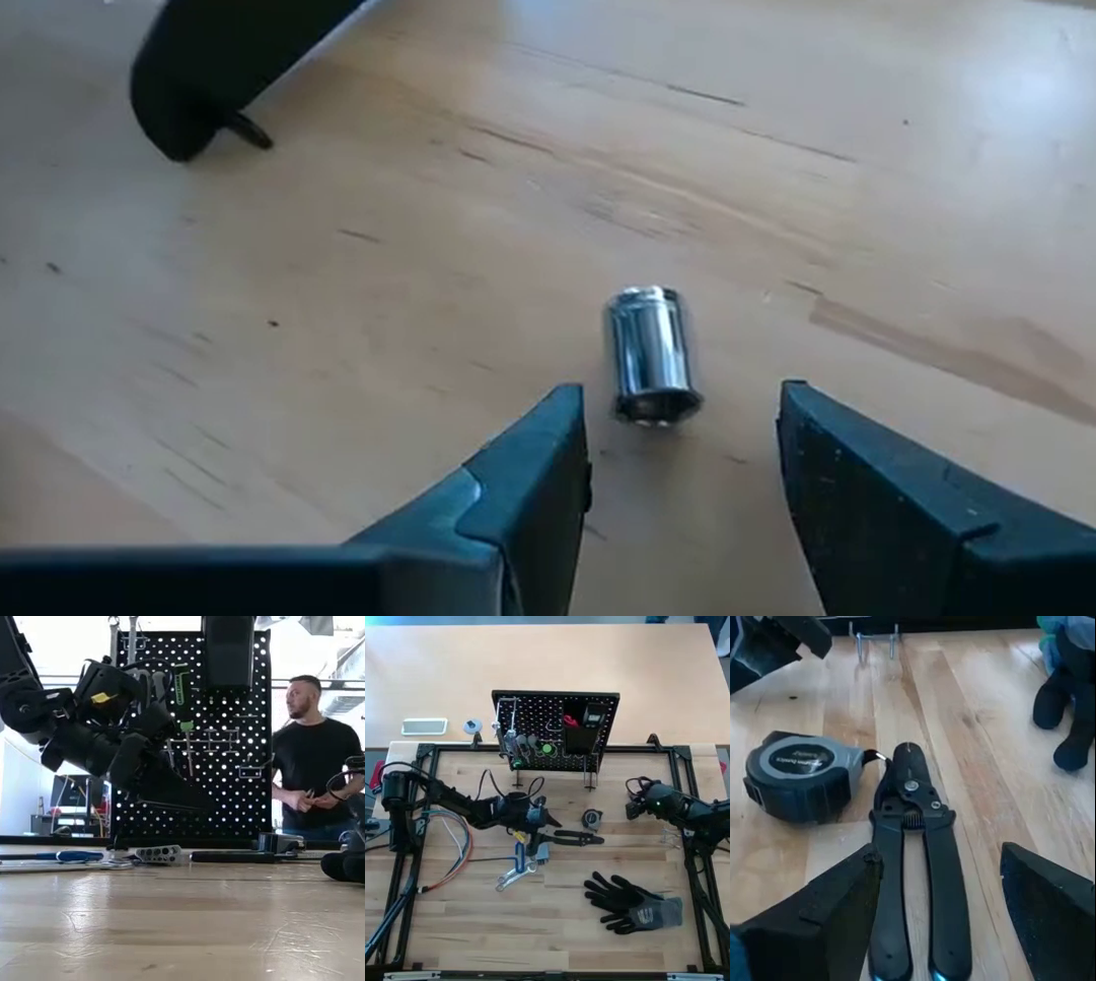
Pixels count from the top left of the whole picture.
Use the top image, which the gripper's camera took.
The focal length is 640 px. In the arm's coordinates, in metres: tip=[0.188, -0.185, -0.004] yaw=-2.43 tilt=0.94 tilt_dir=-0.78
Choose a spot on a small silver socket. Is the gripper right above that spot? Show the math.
Small silver socket: at (650, 353)
Spot straight below the gripper: (688, 424)
Gap right in the image ≈ -0.006 m
Gap up in the image ≈ 0.010 m
Image right, in the arm's axes = (cos(yaw), sin(yaw)) = (cos(-2.43), sin(-2.43)) = (-0.757, -0.653)
Image up, in the arm's axes = (-sin(yaw), cos(yaw)) = (0.653, -0.757)
Move = gap right × image right + gap up × image up = -0.006 × (-0.757, -0.653) + 0.010 × (0.653, -0.757) = (0.011, -0.004) m
Goal = tip + move = (0.188, -0.185) + (0.011, -0.004) = (0.199, -0.189) m
Distance to move = √(0.011² + (-0.004)²) = 0.012 m
Lined up (within 0.02 m)? 0.012 < 0.02, so yes
